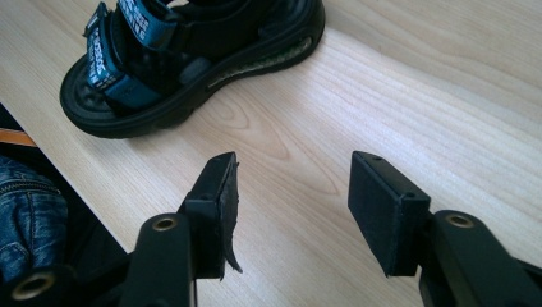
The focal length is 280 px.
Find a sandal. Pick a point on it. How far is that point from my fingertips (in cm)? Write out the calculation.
Where the fingertips would meet: at (292, 169), depth ≈ 11.2 cm
Sandal: at (111, 88), depth ≈ 16.1 cm
Ahead = object depth − fingertip depth = 16.1 − 11.2 = 4.9 cm
Right of the fingertips ≈ -10.1 cm
Down from the fingertips ≈ -4.4 cm
Total distance = √(ahead² + right² + down²) = √(4.9² + (-10.1)² + (-4.4)²) = 12.1 cm
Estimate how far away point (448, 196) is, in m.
0.161
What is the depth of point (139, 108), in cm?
18.1
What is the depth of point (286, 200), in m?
0.178
